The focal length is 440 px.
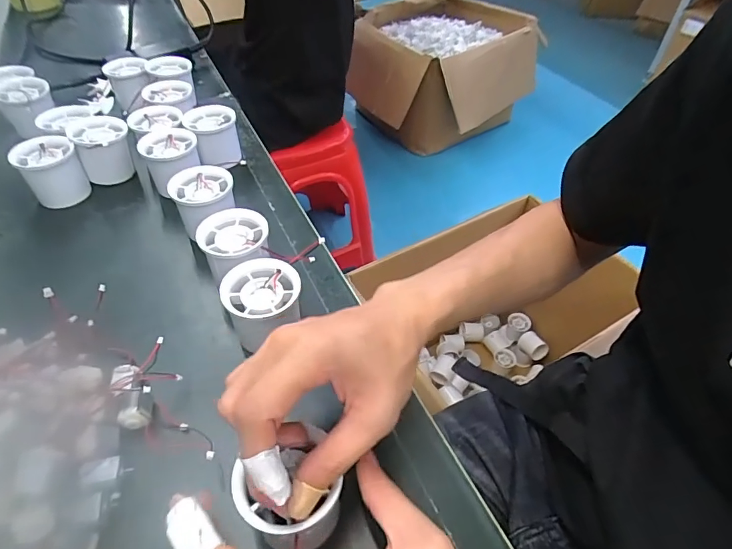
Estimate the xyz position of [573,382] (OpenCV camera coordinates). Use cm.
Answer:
(20.3, 10.6, 43.3)

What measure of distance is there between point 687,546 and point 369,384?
0.27m

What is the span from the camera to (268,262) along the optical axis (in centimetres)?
34.0

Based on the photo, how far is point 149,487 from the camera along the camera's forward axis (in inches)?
10.79

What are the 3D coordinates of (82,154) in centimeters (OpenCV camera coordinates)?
(-29.4, -12.4, 45.9)

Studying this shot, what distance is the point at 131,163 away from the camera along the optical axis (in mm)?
491

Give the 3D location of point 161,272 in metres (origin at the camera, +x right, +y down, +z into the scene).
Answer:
(-0.186, -0.002, 0.401)

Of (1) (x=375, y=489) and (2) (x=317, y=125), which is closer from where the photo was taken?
(1) (x=375, y=489)

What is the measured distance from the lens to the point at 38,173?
0.43 metres

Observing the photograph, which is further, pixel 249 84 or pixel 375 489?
pixel 249 84

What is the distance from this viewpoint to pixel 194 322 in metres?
0.36

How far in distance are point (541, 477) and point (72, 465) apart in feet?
1.26

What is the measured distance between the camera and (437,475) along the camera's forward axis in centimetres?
28.3

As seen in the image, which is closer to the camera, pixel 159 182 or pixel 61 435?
pixel 61 435

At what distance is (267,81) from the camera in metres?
0.96

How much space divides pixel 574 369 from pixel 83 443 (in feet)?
1.40

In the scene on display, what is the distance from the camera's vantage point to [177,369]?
0.33 m

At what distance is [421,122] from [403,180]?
0.24 metres

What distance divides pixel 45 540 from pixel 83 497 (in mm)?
25

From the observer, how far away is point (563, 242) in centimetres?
36.3

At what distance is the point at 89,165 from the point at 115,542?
0.38 m

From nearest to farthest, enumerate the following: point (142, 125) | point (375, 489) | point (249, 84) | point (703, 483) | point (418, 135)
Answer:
point (375, 489), point (703, 483), point (142, 125), point (249, 84), point (418, 135)

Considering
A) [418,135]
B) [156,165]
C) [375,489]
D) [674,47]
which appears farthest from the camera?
[674,47]
